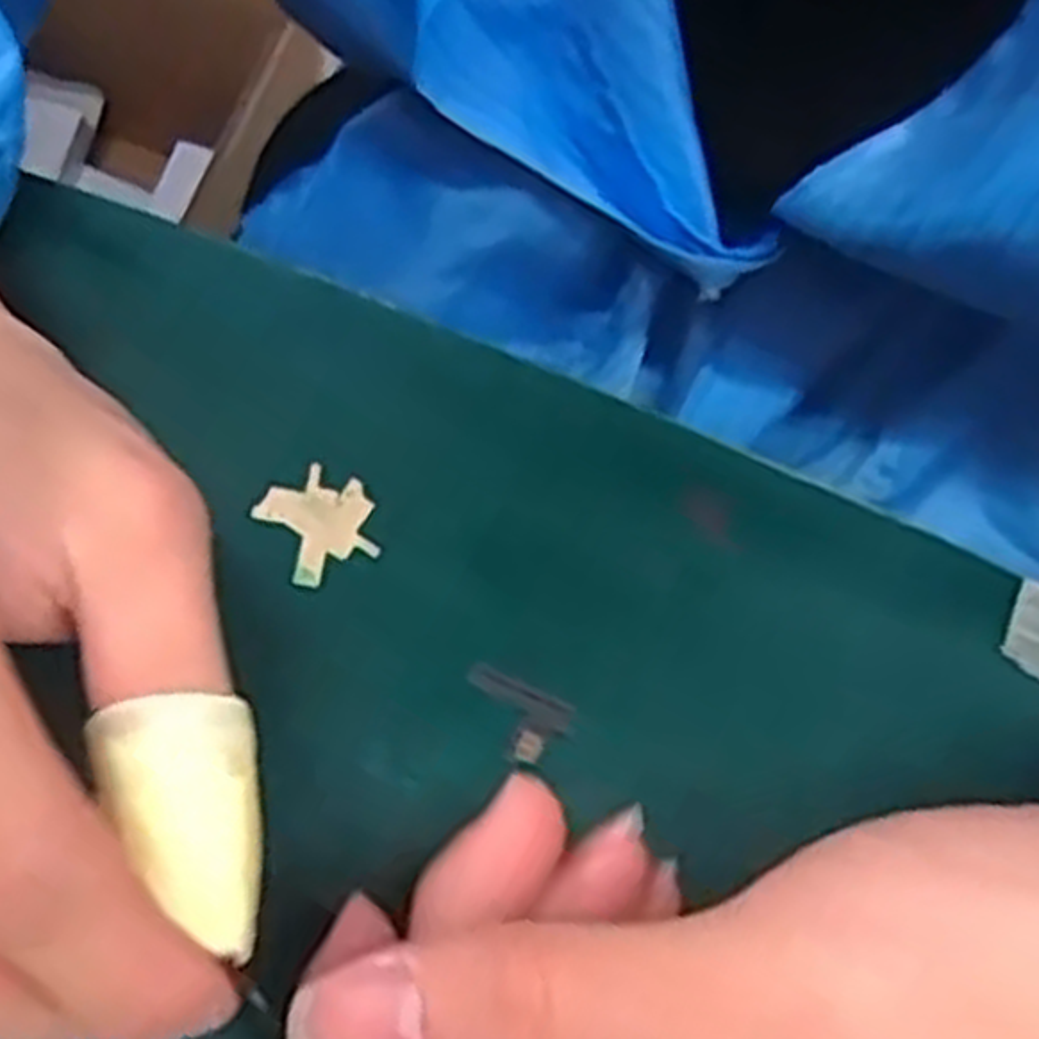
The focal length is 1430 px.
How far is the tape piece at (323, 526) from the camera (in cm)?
30.2
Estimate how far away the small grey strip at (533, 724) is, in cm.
28.6
